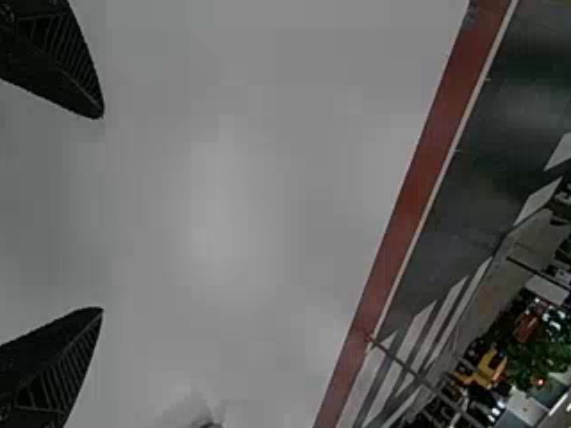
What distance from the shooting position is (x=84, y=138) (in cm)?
21.2

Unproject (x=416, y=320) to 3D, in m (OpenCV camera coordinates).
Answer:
(1.518, 1.239, 4.632)

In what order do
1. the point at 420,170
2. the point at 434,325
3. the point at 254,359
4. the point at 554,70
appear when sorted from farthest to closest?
the point at 434,325, the point at 554,70, the point at 420,170, the point at 254,359

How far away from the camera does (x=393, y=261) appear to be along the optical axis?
3.199 metres

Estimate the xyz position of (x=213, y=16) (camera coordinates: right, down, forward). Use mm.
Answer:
(-45, -122, 234)

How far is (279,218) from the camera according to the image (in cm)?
37.9

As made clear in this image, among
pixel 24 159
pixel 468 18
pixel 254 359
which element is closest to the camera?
pixel 24 159

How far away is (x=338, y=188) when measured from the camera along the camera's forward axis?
428 mm

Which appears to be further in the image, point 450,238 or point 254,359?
point 450,238

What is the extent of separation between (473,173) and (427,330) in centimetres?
258.5

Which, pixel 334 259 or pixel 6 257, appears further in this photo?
pixel 334 259

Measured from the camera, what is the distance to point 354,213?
481mm

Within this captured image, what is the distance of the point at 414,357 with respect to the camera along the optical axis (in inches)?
218.05

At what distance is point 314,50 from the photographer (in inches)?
12.09

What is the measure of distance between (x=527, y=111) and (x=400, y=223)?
77.78 inches

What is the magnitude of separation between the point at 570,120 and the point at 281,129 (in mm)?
6444

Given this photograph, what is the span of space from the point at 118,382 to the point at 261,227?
186mm

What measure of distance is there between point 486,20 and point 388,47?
2.452m

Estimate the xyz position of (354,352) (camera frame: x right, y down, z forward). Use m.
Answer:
(0.629, 1.284, 3.646)

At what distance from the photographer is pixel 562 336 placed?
10258mm

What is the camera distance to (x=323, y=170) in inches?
15.53

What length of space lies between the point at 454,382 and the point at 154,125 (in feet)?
31.659

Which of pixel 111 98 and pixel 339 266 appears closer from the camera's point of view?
pixel 111 98
